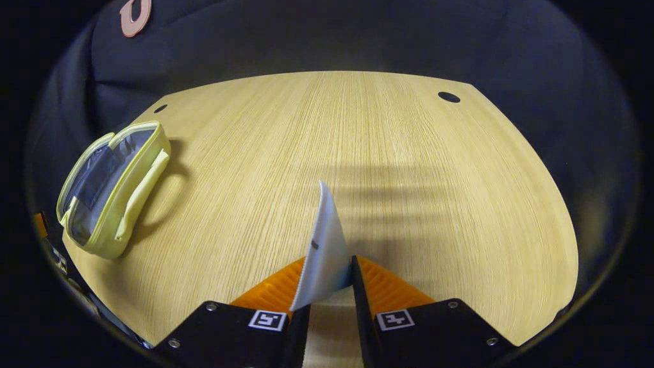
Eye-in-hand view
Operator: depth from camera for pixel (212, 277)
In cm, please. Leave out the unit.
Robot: 16.9
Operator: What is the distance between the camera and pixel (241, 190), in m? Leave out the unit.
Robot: 0.243
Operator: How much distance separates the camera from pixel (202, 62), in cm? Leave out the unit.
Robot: 44.0
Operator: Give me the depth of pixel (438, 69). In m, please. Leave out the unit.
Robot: 0.414
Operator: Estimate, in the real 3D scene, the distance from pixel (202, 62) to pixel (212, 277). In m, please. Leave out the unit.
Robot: 0.654
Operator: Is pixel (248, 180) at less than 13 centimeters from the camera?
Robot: No.
